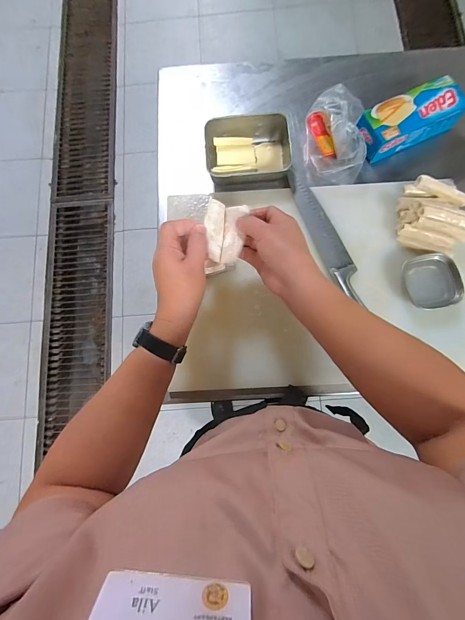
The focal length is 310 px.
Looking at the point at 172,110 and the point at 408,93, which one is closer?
the point at 408,93

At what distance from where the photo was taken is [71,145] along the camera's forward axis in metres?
1.677

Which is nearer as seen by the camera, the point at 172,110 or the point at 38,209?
the point at 172,110

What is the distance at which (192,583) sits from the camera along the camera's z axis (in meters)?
0.161

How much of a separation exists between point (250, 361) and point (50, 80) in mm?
2081

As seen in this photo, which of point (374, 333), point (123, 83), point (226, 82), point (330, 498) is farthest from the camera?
point (123, 83)

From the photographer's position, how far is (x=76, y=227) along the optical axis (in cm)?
162.6

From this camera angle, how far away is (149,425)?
1.129 ft

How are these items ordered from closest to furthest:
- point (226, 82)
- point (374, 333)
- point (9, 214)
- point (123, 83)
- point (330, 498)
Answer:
point (330, 498) → point (374, 333) → point (226, 82) → point (9, 214) → point (123, 83)

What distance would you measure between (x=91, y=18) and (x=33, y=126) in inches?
30.01

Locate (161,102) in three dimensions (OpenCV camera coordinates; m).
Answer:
(-0.128, -0.376, 0.564)

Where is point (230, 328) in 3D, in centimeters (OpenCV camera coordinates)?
(-0.3, 2.7, 46.5)

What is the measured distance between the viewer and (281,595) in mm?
167

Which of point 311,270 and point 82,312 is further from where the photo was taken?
point 82,312

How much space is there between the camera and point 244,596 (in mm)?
157

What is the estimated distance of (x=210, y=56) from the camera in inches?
70.10

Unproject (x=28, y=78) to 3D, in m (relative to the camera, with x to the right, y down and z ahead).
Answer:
(-1.125, -1.274, 1.720)

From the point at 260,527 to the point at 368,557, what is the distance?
0.205ft

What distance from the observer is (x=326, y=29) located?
1.905 meters

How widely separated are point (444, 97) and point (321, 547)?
637mm

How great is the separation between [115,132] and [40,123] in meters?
0.409

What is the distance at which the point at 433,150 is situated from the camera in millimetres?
526

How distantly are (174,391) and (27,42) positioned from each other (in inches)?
90.63
